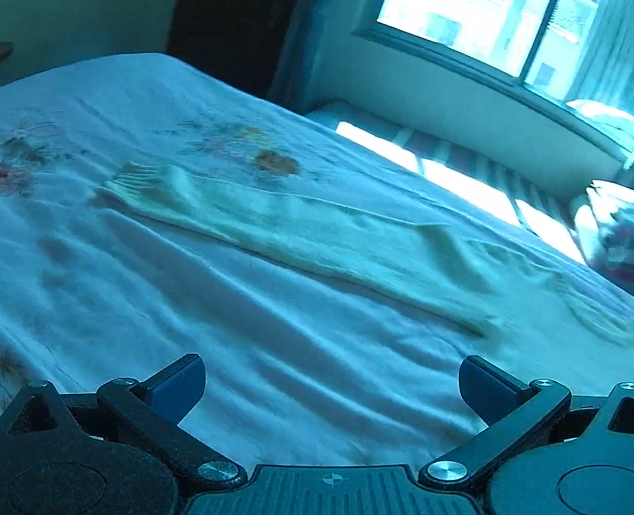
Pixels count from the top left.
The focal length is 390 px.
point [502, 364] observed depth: 0.25 meters.
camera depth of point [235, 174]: 0.37 meters.
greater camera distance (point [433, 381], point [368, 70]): Point [368, 70].
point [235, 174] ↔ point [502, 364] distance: 0.29 meters.
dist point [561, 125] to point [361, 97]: 1.03 meters.
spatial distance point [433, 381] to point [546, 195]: 1.85 meters.
